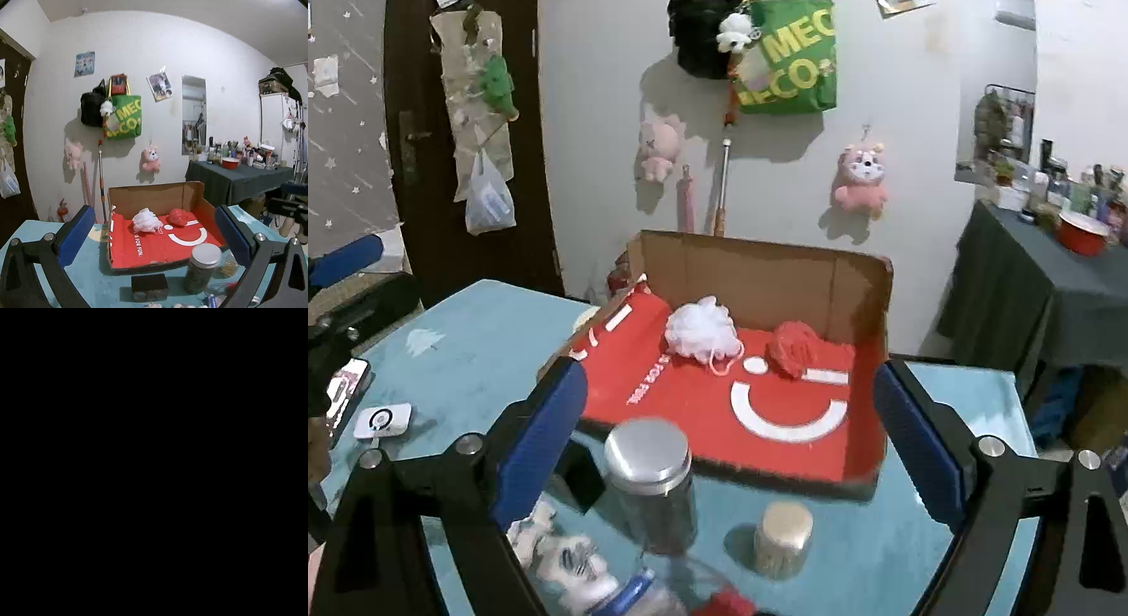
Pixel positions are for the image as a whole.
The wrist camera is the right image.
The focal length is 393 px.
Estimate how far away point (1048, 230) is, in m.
0.893
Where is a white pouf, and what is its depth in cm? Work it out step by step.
Position in the image: (700, 327)
Edges: (676, 310), (735, 359)
Span in the image = √((735 − 676)² + (359 − 310)²) = 77 px
Physical span ≈ 10.0 cm
Distance = focal length × physical span / span in the image = 393 × 10.0 / 77 = 51.0 cm
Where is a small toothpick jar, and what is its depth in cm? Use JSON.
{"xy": [782, 537], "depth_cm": 20.9}
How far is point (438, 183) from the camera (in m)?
1.145
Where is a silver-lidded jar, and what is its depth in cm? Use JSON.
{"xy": [651, 479], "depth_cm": 20.6}
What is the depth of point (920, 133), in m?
1.171
